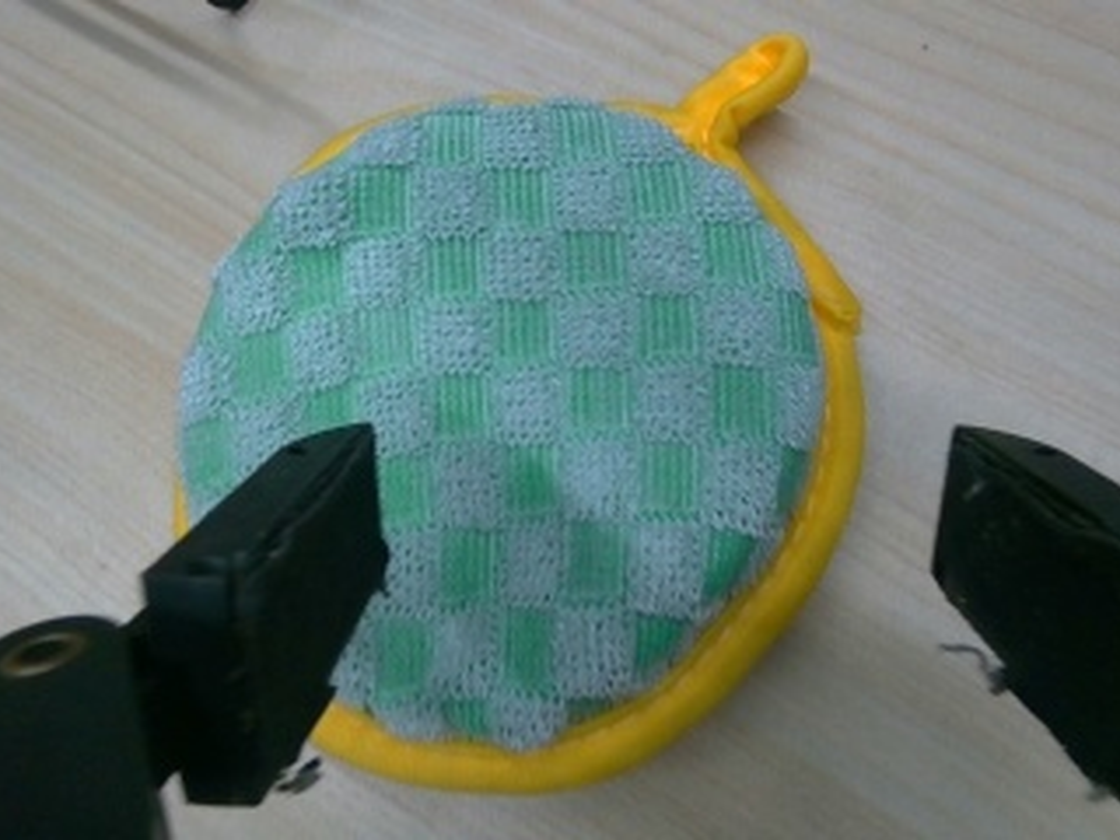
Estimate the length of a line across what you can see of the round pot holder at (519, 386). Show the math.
Real size ≈ 10.8 cm
Opposite edges: (452, 102), (592, 777)
Size in the image = sqrt((592 - 452)^2 + (777 - 102)^2) = 689 px
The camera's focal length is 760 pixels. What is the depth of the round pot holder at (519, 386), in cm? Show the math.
Distance from the camera = focal length * real size / size in the image = 760 * 10.8 / 689 = 11.9 cm
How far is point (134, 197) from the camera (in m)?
0.164
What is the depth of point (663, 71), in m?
0.162
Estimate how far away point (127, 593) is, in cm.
14.5
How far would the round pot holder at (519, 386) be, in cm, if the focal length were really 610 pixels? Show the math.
Distance from the camera = focal length * real size / size in the image = 610 * 10.8 / 689 = 9.6 cm
